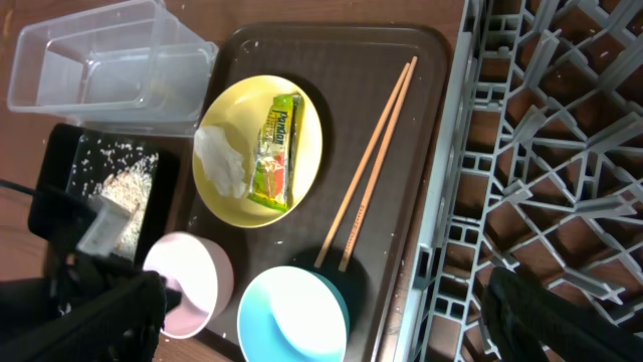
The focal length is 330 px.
Suppose a sheet of paper hides the photo's left half. Would most of the white tissue be hidden?
Answer: yes
Suppose the planner flips the frame vertically. Which side, right or left, holds the white tissue?
Answer: left
